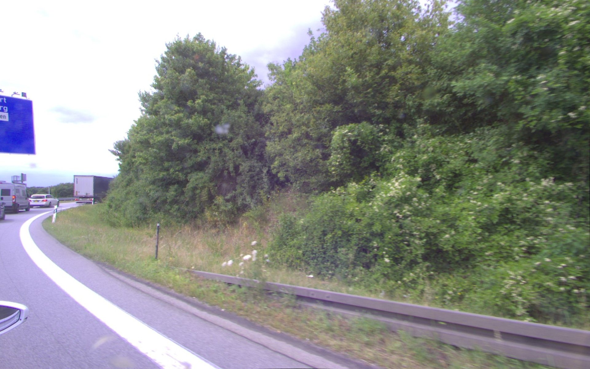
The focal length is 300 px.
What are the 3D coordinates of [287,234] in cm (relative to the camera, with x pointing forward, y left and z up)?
(787, 20, -111)

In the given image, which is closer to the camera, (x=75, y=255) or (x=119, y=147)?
(x=75, y=255)

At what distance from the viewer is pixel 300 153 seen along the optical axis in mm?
11452

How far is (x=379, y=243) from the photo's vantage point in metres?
6.16

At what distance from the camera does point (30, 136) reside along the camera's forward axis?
31.9 metres

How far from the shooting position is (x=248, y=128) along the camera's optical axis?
1277 cm

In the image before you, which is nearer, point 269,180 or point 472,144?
point 472,144

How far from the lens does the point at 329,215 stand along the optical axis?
252 inches

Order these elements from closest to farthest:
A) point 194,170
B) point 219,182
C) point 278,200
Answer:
point 278,200
point 219,182
point 194,170

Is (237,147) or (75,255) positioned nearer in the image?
(75,255)

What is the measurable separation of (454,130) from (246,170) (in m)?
7.13

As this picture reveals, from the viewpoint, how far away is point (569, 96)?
14.4 ft

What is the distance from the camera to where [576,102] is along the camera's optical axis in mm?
4428

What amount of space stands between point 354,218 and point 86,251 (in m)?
6.82

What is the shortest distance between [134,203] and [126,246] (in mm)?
8791

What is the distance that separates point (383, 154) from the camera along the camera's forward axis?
7654 millimetres

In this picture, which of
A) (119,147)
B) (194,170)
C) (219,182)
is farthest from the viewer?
(119,147)

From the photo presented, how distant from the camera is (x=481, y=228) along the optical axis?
5.63 meters

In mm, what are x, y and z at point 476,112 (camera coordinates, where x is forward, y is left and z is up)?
(7225, -4337, 1784)

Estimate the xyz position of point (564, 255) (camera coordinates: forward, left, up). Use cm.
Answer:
(423, -378, -89)

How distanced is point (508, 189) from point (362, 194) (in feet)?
9.34

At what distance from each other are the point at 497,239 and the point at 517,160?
143cm

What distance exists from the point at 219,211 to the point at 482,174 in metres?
9.09
